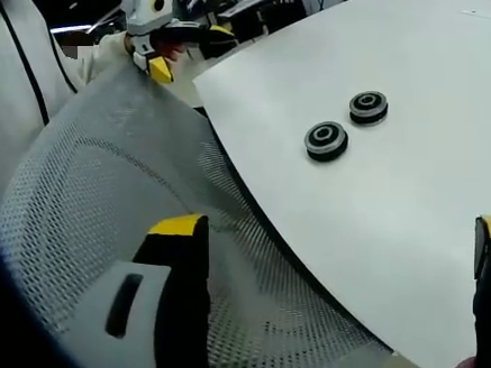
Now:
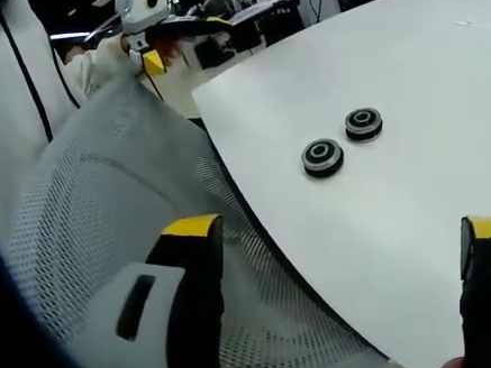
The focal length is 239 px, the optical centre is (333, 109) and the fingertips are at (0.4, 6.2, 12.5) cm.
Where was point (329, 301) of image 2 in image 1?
[333, 292]
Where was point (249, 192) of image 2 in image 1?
[251, 178]
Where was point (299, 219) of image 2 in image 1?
[301, 207]
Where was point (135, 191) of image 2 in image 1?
[133, 176]
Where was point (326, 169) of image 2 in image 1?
[330, 152]
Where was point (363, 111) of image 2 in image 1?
[368, 94]
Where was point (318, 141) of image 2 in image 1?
[322, 124]
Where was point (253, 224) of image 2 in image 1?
[254, 212]
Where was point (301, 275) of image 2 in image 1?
[304, 265]
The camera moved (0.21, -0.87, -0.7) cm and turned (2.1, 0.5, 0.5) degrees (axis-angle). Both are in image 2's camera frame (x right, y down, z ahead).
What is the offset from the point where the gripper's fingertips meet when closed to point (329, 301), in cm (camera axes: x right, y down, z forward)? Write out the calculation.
Match in image 1: (333, 292)
Lens distortion: too large to triangulate
Depth ~ 13.3 cm
Right of the camera ~ -0.3 cm
Down from the camera ~ 14.1 cm
From the fingertips = (right, down, depth) - fingertips = (-0.3, 14.1, 13.3) - (0.4, 6.2, 12.5) = (-0.7, 7.9, 0.8) cm
If I closed now, would that point be between the fingertips? no
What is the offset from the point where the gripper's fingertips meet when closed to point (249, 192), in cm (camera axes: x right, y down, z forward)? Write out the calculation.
Match in image 1: (251, 178)
Lens distortion: too large to triangulate
Depth ~ 24.6 cm
Right of the camera ~ -9.4 cm
Down from the camera ~ 9.4 cm
From the fingertips = (right, down, depth) - fingertips = (-9.4, 9.4, 24.6) - (0.4, 6.2, 12.5) = (-9.8, 3.2, 12.1) cm
If I closed now, would that point be between the fingertips? no
